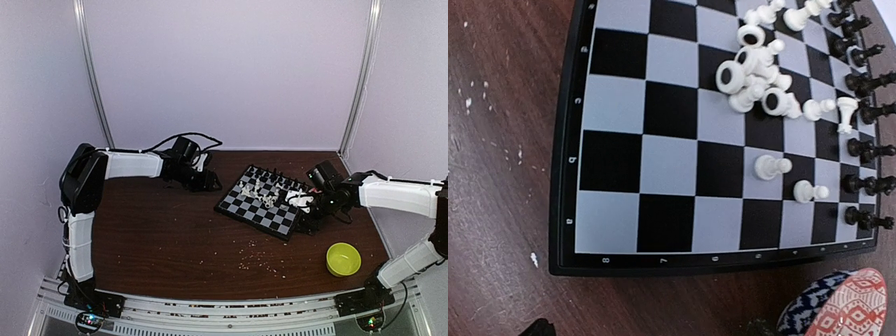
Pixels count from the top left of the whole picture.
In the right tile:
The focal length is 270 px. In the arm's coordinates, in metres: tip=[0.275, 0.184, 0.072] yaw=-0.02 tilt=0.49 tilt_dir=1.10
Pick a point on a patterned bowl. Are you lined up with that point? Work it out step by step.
Patterned bowl: at (842, 319)
Spot straight below the gripper: (623, 282)
Gap right in the image ≈ 0.116 m
Gap up in the image ≈ -0.023 m
Image right, in the arm's axes = (cos(yaw), sin(yaw)) = (cos(-0.02), sin(-0.02)) = (1.000, -0.020)
Image up, in the arm's axes = (-sin(yaw), cos(yaw)) = (0.020, 1.000)
Move = gap right · image right + gap up · image up = 0.116 · (1.000, -0.020) + (-0.023) · (0.020, 1.000) = (0.116, -0.025) m
New position = tip + move = (0.275, 0.184) + (0.116, -0.025) = (0.391, 0.159) m
Distance to move = √(0.116² + (-0.025)²) = 0.119 m
Lined up (within 0.02 m)? 0.119 ≥ 0.02, so no
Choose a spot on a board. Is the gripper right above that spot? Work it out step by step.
Board: at (665, 164)
Spot straight below the gripper: (623, 282)
Gap right in the image ≈ 0.021 m
Gap up in the image ≈ 0.069 m
Image right, in the arm's axes = (cos(yaw), sin(yaw)) = (cos(-0.02), sin(-0.02)) = (1.000, -0.020)
Image up, in the arm's axes = (-sin(yaw), cos(yaw)) = (0.020, 1.000)
Move = gap right · image right + gap up · image up = 0.021 · (1.000, -0.020) + 0.069 · (0.020, 1.000) = (0.022, 0.069) m
New position = tip + move = (0.275, 0.184) + (0.022, 0.069) = (0.297, 0.253) m
Distance to move = √(0.022² + 0.069²) = 0.072 m
Lined up (within 0.02 m)? 0.072 ≥ 0.02, so no
